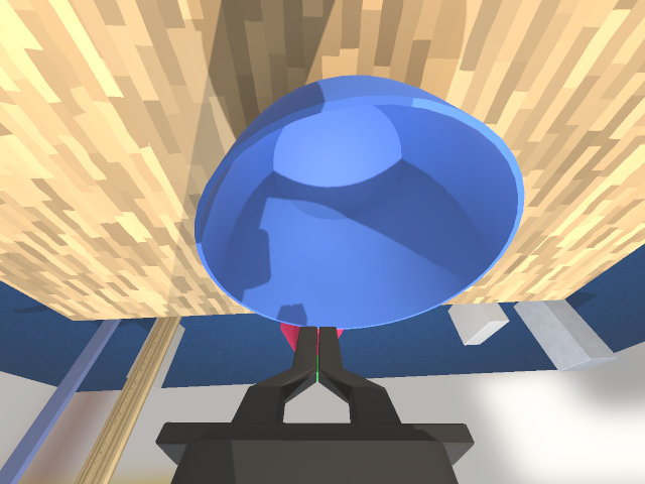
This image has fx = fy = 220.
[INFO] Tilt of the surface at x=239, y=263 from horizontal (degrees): 88°
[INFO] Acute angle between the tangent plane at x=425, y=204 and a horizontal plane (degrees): 76°
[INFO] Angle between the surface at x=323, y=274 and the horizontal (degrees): 82°
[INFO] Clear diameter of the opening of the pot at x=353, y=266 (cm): 16 centimetres
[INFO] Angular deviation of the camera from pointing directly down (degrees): 45°
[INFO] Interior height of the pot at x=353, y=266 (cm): 11 centimetres
